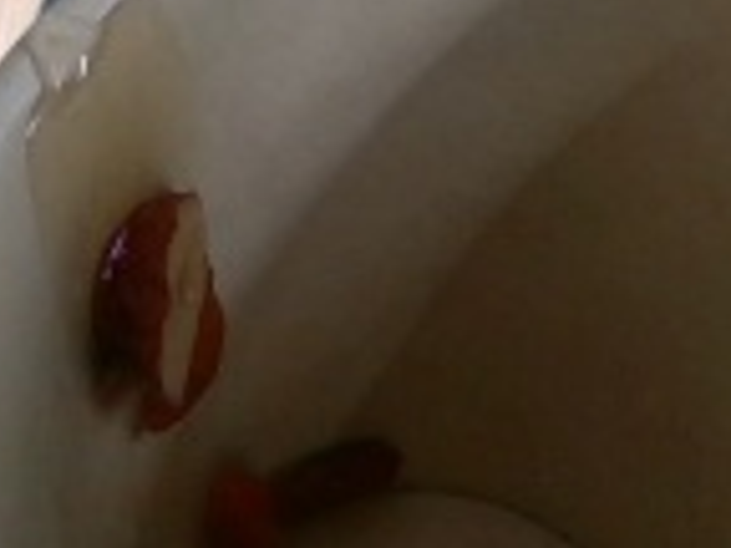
Question: If you stretched a string from the paper cup at (489, 317) straight to pixel (434, 433), how long would it be, in cm? Round it.
Answer: 2 centimetres.

Question: If you measured from the camera, would pixel (434, 484) or pixel (489, 286) be closer?
Answer: Pixel (489, 286).

Question: Which of pixel (586, 296) or pixel (88, 352) is the shorter distance from the camera?
Answer: Pixel (88, 352).

Question: What's the straight distance from pixel (434, 484) over to pixel (515, 286), in cm? Round it.
Answer: 4 centimetres.

Question: What's the z-distance of the paper cup at (489, 317) from the camera, in cm? Round it.
Answer: 13 centimetres.

Question: Give me the range from the camera to pixel (373, 190). Measure in cm. Round it.
Answer: 12 centimetres.

